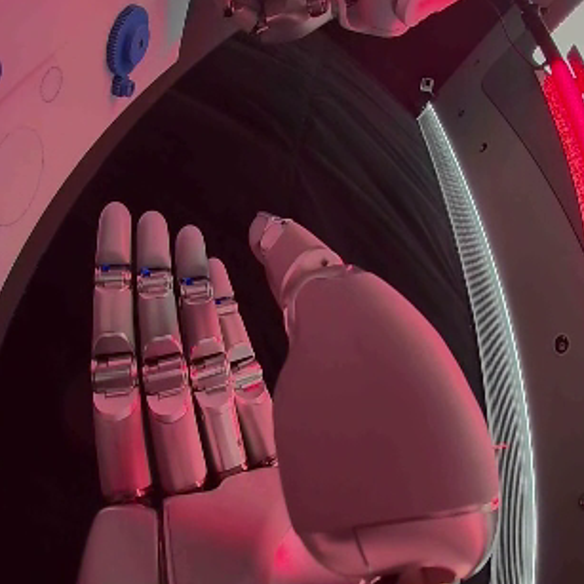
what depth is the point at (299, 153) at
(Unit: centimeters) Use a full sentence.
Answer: The point at (299, 153) appears at a camera distance of 92.0 cm.
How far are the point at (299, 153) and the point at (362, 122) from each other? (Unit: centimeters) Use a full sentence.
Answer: Taking depth into account, the point at (299, 153) and the point at (362, 122) are 81.6 cm apart.
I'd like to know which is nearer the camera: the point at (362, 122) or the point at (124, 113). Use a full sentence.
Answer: Weighing the point at (362, 122) against the point at (124, 113) for camera distance, the nearer is the point at (124, 113).
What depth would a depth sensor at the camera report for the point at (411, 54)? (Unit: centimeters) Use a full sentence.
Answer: Seen from the camera, the point at (411, 54) lies at a depth of 224.4 cm.
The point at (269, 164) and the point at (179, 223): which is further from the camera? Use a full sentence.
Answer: Ranking the point at (269, 164) and the point at (179, 223) by depth, the farther comes out as the point at (269, 164).
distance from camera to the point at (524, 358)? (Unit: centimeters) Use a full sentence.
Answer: The estimated depth of the point at (524, 358) from the camera is 98.0 cm.
